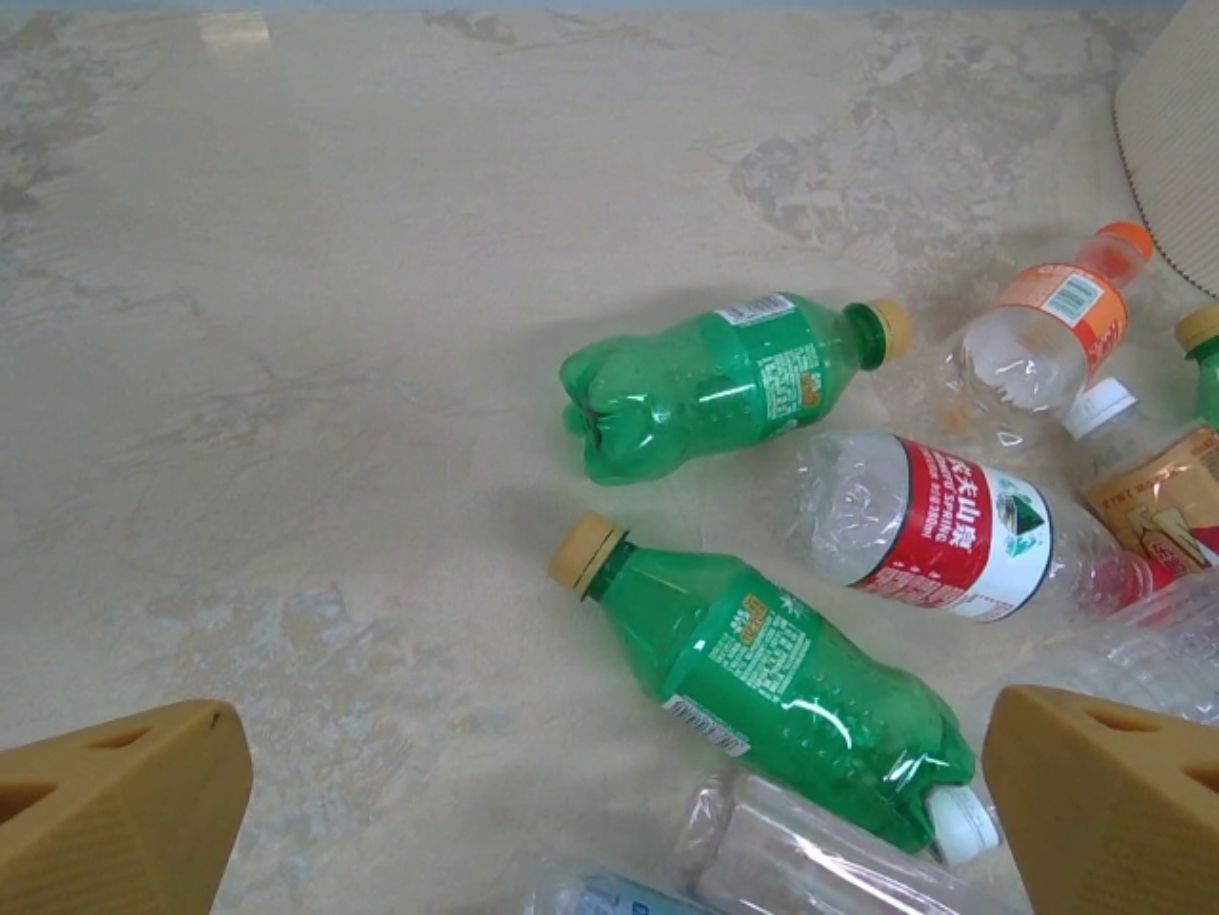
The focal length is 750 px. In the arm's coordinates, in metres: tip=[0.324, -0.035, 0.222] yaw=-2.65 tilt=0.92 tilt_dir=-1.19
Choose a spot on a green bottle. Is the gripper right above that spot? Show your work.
Green bottle: at (747, 372)
Spot straight below the gripper: (527, 783)
Error right in the image ≈ 0.076 m
Error up in the image ≈ 0.149 m
Image right, in the arm's axes = (cos(yaw), sin(yaw)) = (cos(-2.65), sin(-2.65)) = (-0.882, -0.472)
Image up, in the arm's axes = (-sin(yaw), cos(yaw)) = (0.472, -0.882)
Move = error right × image right + error up × image up = 0.076 × (-0.882, -0.472) + 0.149 × (0.472, -0.882) = (0.003, -0.167) m
Target = tip + move = (0.324, -0.035) + (0.003, -0.167) = (0.327, -0.202) m
Length of the move = √(0.003² + (-0.167)²) = 0.167 m
Lined up (within 0.02 m)? 0.167 ≥ 0.02, so no
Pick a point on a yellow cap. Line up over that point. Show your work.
Yellow cap: at (581, 553)
Spot straight below the gripper: (527, 783)
Error right in the image ≈ 0.014 m
Error up in the image ≈ 0.077 m
Image right, in the arm's axes = (cos(yaw), sin(yaw)) = (cos(-2.65), sin(-2.65)) = (-0.882, -0.472)
Image up, in the arm's axes = (-sin(yaw), cos(yaw)) = (0.472, -0.882)
Move = error right × image right + error up × image up = 0.014 × (-0.882, -0.472) + 0.077 × (0.472, -0.882) = (0.024, -0.075) m
Target = tip + move = (0.324, -0.035) + (0.024, -0.075) = (0.348, -0.110) m
Length of the move = √(0.024² + (-0.075)²) = 0.079 m
Lined up already (within 0.02 m)? 0.079 ≥ 0.02, so no
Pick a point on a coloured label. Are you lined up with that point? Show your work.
Coloured label: at (972, 548)
Spot straight below the gripper: (527, 783)
Error right in the image ≈ 0.154 m
Error up in the image ≈ 0.078 m
Image right, in the arm's axes = (cos(yaw), sin(yaw)) = (cos(-2.65), sin(-2.65)) = (-0.882, -0.472)
Image up, in the arm's axes = (-sin(yaw), cos(yaw)) = (0.472, -0.882)
Move = error right × image right + error up × image up = 0.154 × (-0.882, -0.472) + 0.078 × (0.472, -0.882) = (-0.099, -0.141) m
Target = tip + move = (0.324, -0.035) + (-0.099, -0.141) = (0.225, -0.176) m
Length of the move = √((-0.099)² + (-0.141)²) = 0.172 m
Lined up (within 0.02 m)? 0.172 ≥ 0.02, so no
